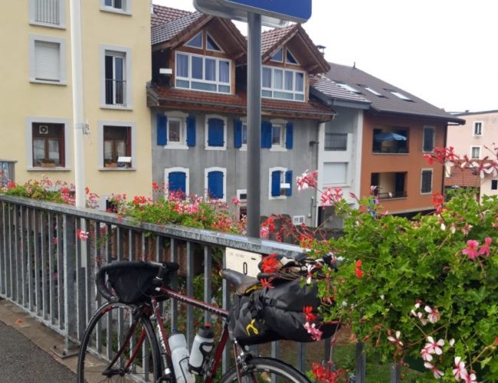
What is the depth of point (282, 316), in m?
1.947
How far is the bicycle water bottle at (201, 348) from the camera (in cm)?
260.5
